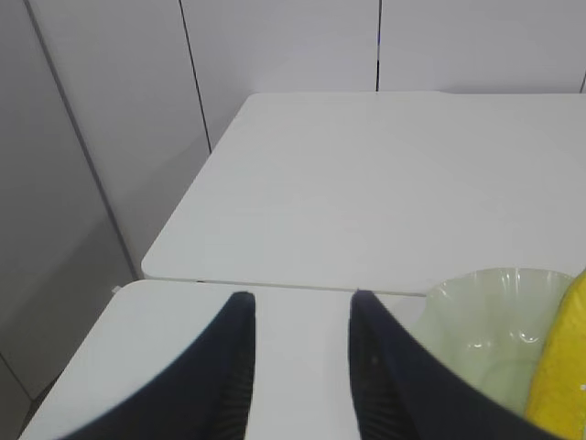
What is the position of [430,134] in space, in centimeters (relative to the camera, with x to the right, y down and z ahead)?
(23.6, -12.1, 77.5)

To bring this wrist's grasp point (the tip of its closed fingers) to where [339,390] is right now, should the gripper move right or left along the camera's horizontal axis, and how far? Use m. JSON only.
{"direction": "right", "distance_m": 0.037}

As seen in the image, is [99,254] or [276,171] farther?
[99,254]

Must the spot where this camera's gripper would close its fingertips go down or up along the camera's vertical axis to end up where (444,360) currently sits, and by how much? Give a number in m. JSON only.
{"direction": "down", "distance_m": 0.097}

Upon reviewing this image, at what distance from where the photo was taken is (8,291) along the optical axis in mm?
984

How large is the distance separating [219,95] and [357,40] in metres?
0.321

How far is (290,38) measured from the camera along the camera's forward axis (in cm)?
90.4

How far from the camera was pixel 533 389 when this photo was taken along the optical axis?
351mm

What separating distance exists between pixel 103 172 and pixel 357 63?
708 mm

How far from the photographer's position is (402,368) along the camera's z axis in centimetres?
8.1

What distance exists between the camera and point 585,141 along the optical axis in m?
0.715

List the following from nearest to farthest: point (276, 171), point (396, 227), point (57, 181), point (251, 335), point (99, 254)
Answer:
point (251, 335) → point (396, 227) → point (276, 171) → point (57, 181) → point (99, 254)

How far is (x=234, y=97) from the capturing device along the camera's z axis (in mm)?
997

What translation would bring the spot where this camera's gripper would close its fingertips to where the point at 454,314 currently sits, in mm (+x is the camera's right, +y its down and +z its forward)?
(141, 63, 284)

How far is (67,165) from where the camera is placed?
3.572 ft

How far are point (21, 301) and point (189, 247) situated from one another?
0.680 meters

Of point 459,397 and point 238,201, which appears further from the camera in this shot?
point 238,201

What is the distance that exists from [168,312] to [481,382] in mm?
308

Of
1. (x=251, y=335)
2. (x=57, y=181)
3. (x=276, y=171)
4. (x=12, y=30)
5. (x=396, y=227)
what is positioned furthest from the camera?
(x=57, y=181)

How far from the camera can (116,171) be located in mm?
1170

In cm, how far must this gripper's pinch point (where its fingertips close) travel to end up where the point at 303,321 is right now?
34.4

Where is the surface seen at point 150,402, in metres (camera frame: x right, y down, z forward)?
(-0.022, 0.030, 0.069)

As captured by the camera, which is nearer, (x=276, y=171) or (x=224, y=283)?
(x=224, y=283)

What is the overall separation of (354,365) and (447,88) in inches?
35.71

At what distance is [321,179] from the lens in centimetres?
67.6

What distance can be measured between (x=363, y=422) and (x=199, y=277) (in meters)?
0.434

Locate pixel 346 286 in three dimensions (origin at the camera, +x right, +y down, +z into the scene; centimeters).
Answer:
(5.8, 8.9, 49.0)
